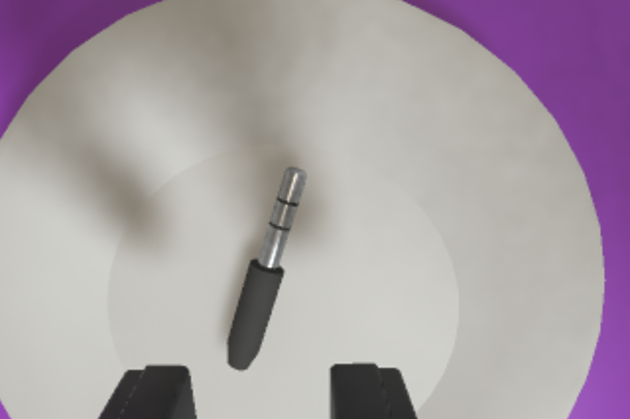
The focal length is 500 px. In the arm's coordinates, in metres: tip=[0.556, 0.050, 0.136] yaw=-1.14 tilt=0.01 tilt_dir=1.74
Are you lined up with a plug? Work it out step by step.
Plug: pixel (264, 276)
Where the gripper would land: (273, 310)
Error right in the image ~ -0.002 m
Error up in the image ~ 0.015 m
Image right, in the arm's axes = (cos(yaw), sin(yaw)) = (cos(-1.14), sin(-1.14)) = (0.418, -0.909)
Image up, in the arm's axes = (-sin(yaw), cos(yaw)) = (0.909, 0.418)
Move = error right * image right + error up * image up = -0.002 * (0.418, -0.909) + 0.015 * (0.909, 0.418) = (0.013, 0.008) m
Goal = tip + move = (0.556, 0.050) + (0.013, 0.008) = (0.569, 0.058) m
Distance to move = sqrt(0.013**2 + 0.008**2) = 0.015 m
Lined up (within 0.02 m)? 0.015 < 0.02, so yes
